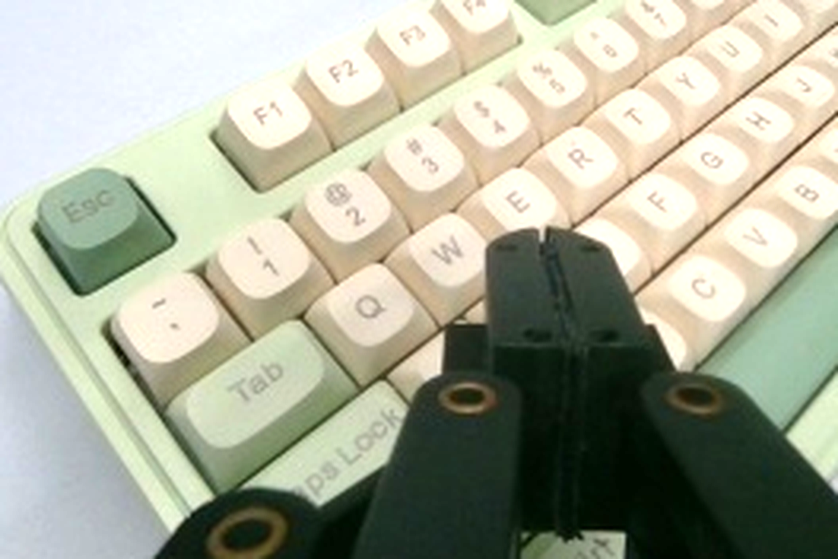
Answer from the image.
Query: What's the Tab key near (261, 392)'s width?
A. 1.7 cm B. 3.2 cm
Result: A. 1.7 cm
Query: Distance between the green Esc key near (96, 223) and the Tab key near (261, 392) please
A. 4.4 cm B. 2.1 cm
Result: A. 4.4 cm
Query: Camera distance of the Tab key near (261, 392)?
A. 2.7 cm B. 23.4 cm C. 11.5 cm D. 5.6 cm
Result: C. 11.5 cm
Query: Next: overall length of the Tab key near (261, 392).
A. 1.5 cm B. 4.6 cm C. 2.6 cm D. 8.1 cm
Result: C. 2.6 cm
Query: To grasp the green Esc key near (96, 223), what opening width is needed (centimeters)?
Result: 1.9 cm.
